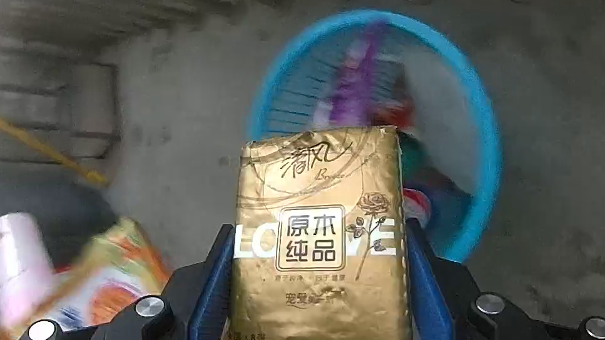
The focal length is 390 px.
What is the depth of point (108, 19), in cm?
102.1
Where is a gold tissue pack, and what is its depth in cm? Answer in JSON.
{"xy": [321, 257], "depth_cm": 9.9}
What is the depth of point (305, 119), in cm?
39.8
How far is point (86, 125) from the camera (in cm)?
112.1
